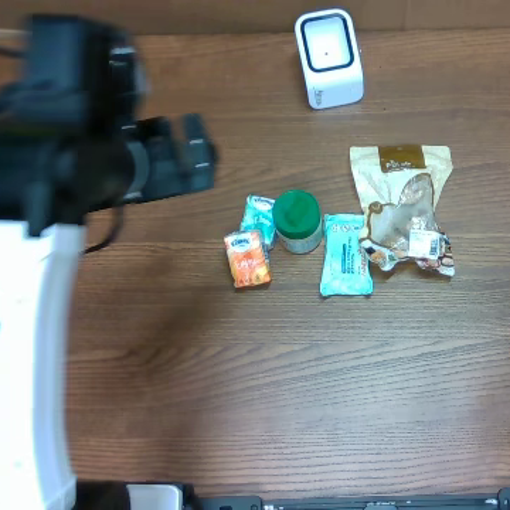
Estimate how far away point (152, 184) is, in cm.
55.5
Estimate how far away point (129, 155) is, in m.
0.501
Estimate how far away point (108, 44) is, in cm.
45.4
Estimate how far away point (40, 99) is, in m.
0.427
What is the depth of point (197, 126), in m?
0.574
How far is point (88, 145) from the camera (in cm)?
39.9
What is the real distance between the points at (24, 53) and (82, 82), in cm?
3.9
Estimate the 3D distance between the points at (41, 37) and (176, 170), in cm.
15.7
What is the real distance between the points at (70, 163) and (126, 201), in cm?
17.7
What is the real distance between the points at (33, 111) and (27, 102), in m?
0.007
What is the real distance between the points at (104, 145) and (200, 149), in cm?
15.1
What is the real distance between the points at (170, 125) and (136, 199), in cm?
7.0
